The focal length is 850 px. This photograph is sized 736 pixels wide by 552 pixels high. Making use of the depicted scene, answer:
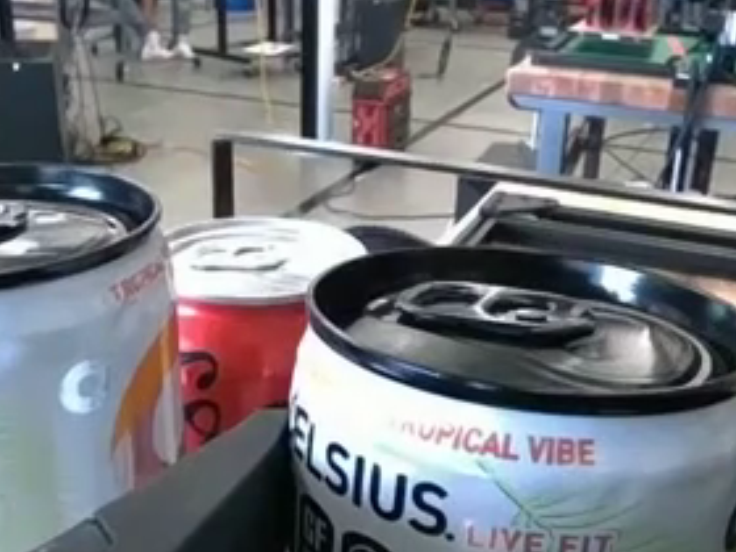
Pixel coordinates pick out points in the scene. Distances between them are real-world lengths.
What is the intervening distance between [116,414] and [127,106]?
5.176m

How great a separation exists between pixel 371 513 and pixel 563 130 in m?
1.688

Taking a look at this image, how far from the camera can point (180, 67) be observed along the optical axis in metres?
5.837

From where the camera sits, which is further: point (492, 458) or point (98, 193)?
point (98, 193)

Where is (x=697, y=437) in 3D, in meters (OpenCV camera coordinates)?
(0.032, 0.016, 0.081)

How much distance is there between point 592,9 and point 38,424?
2.105 meters

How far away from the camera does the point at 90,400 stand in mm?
123

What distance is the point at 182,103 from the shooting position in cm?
509.1

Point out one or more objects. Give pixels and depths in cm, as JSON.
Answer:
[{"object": "red can", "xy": [227, 308], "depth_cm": 19.0}]

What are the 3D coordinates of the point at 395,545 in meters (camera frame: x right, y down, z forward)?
(0.003, 0.027, 0.084)

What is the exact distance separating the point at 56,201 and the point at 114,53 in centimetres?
583.1

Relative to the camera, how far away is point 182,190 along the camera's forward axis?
11.854 feet

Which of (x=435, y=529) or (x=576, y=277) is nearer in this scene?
(x=435, y=529)

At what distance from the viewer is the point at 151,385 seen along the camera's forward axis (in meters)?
0.134

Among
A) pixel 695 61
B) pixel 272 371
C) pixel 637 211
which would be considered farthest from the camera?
pixel 695 61

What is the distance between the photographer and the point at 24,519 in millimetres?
123

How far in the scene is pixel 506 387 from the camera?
7.9 centimetres

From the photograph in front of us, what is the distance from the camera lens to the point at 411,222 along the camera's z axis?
3326 mm
